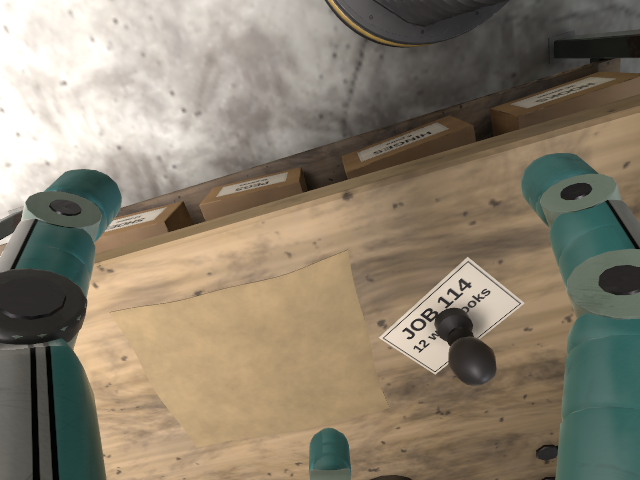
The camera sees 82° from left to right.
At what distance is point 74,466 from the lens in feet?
0.162

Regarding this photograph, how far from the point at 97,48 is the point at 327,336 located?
1159mm

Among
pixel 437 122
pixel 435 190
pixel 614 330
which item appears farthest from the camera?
pixel 437 122

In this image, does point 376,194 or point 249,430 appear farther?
point 249,430

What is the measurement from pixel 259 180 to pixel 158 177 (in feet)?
1.573

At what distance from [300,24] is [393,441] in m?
1.086

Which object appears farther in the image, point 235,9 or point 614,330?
point 235,9

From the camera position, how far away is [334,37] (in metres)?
1.092

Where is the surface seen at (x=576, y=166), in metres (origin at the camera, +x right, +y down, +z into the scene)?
(0.069, -0.020, 0.099)

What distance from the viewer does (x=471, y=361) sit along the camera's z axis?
37.5cm

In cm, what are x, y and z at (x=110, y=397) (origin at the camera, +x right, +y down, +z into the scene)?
(-29.3, 22.0, 51.2)

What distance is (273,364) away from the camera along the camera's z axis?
1.596 ft

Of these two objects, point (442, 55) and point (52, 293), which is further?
point (442, 55)

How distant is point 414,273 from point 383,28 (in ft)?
2.282

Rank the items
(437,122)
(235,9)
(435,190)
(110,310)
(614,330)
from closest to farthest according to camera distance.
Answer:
(614,330) → (435,190) → (110,310) → (437,122) → (235,9)

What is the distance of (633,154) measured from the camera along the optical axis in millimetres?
368

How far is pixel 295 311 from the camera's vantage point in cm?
44.8

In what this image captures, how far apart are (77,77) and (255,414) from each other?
116.8cm

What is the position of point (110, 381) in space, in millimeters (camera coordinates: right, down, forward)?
(-285, 192, 499)

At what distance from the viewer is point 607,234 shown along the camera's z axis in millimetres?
75

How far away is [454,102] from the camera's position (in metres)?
1.175

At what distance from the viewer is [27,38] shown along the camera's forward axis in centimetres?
108.6

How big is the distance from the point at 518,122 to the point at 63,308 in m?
0.971
